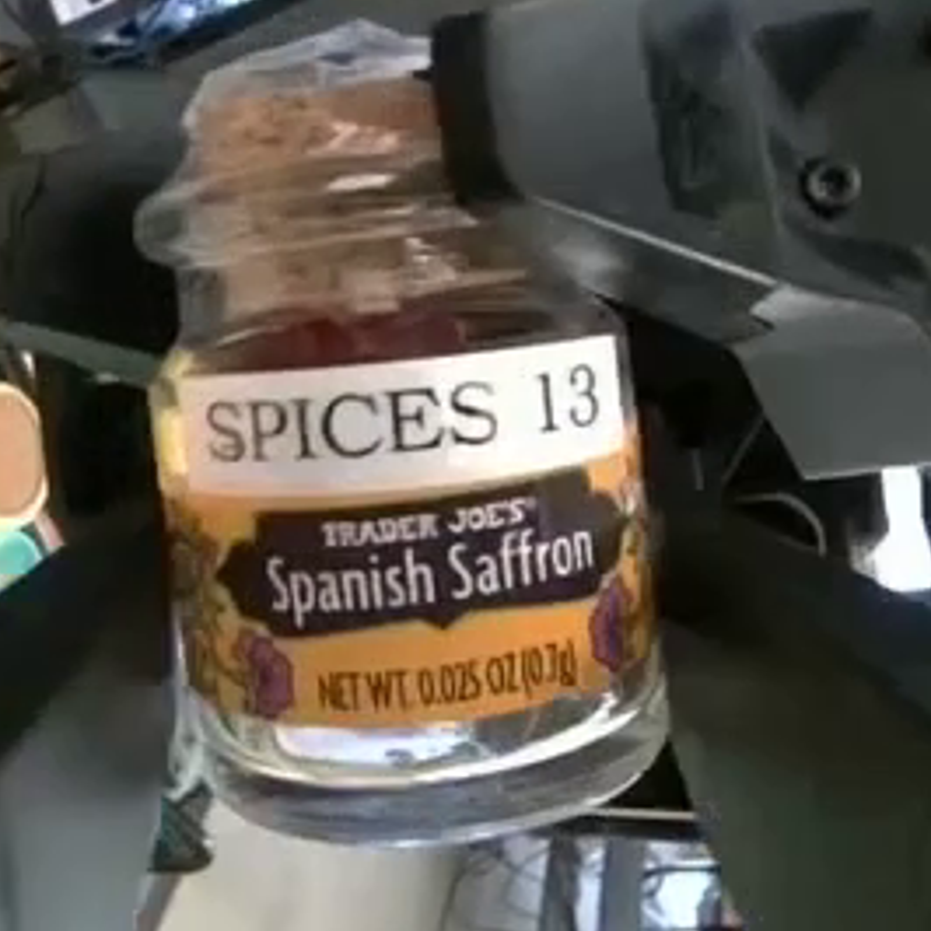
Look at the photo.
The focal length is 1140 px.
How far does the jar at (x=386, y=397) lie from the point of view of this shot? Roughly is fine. 3 inches
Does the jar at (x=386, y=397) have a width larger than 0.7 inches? yes
